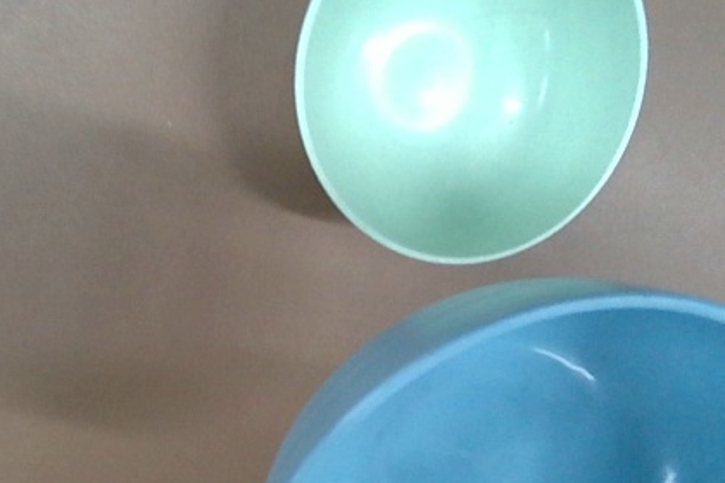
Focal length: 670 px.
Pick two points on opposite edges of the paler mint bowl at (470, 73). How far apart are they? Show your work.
Actual size ~ 13.4 cm
Opposite edges: (296, 81), (646, 81)
Size in pixels = 646 - 296 = 350 px
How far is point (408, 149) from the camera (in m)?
0.293
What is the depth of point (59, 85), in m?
0.271
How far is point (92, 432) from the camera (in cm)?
32.4
